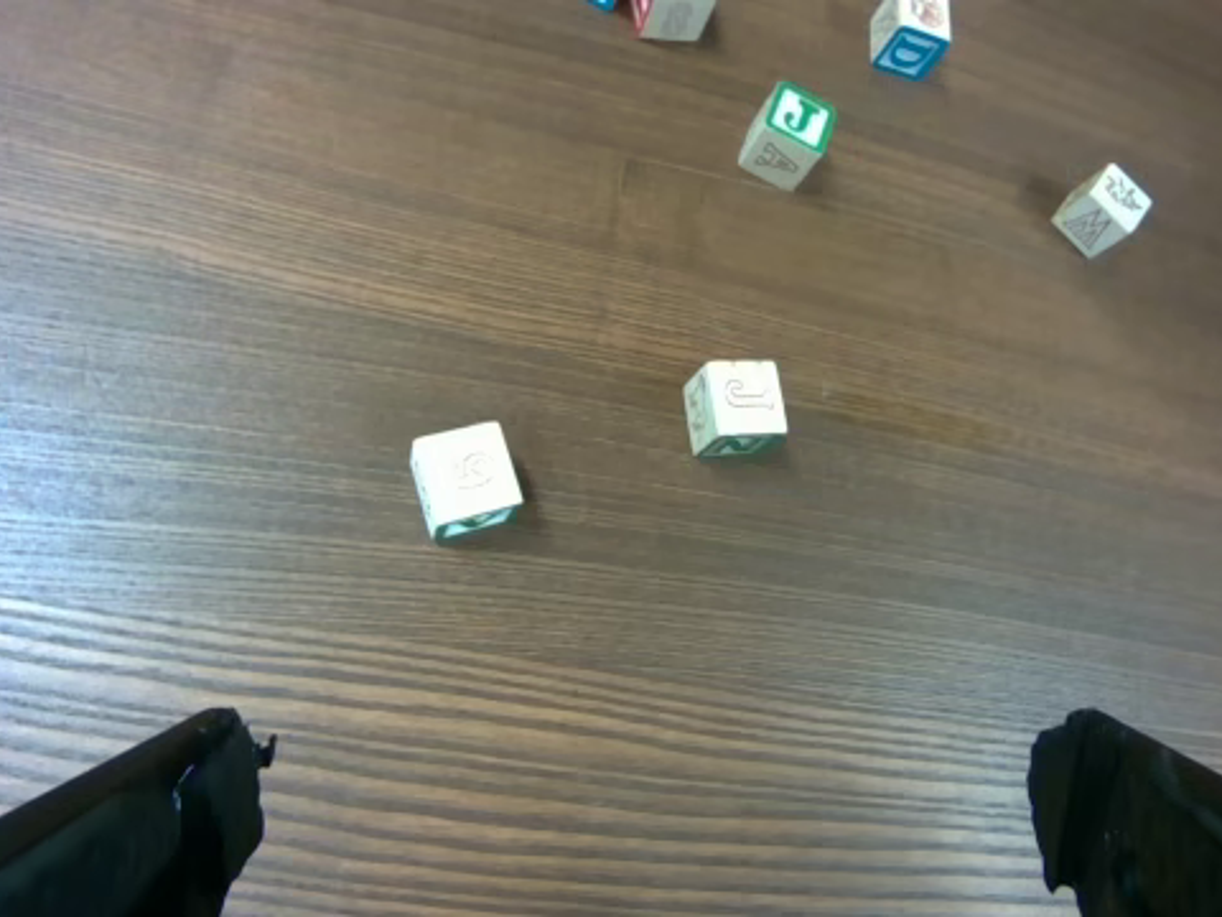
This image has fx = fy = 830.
> width of the bird-marked cube @ (787, 141), in inches?
Best guess: 1.3 in.
> How far does the pale cube @ (899, 39) sit from the bird-marked cube @ (787, 141), in inches?
Best guess: 4.3 in.
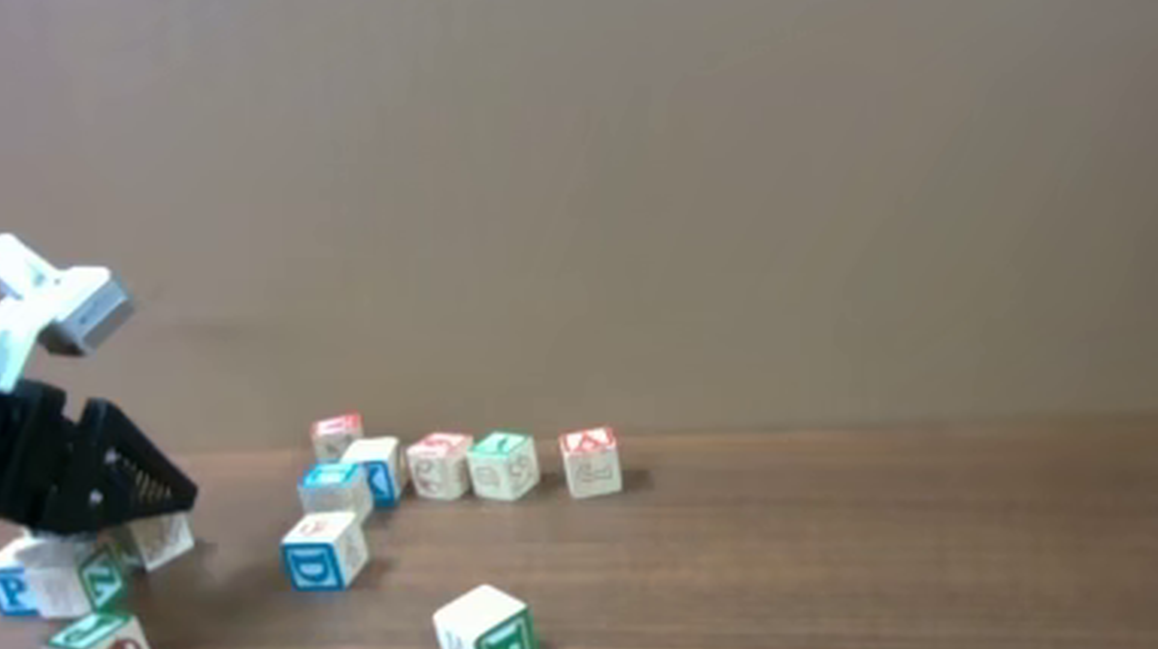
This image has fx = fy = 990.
> How far does the pale cube @ (592, 459) sit from the bird-marked cube @ (322, 547), in inches?
Best guess: 6.2 in.
